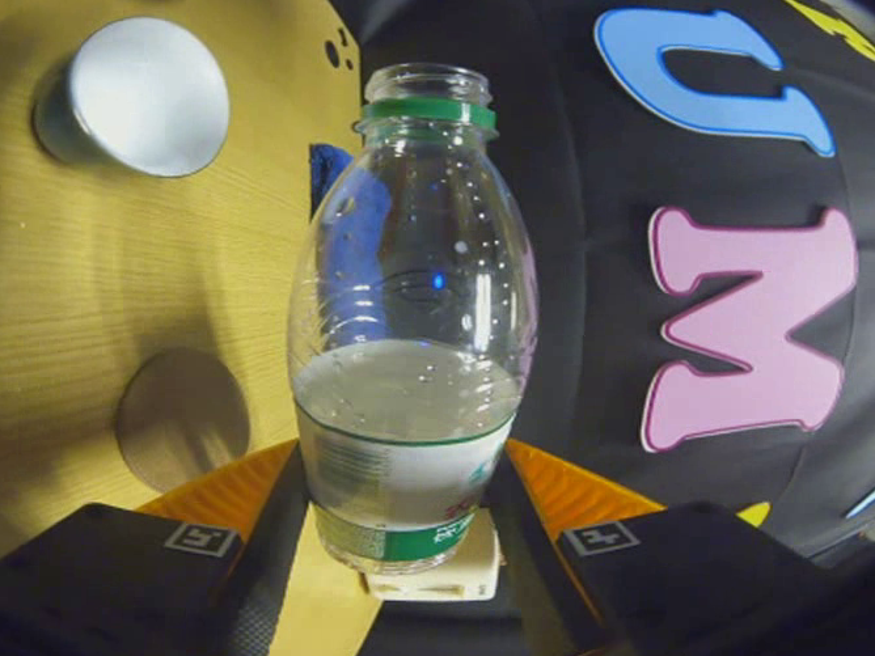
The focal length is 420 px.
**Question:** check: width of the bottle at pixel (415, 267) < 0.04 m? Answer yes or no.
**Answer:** No

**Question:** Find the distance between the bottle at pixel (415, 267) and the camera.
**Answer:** 9.1 cm

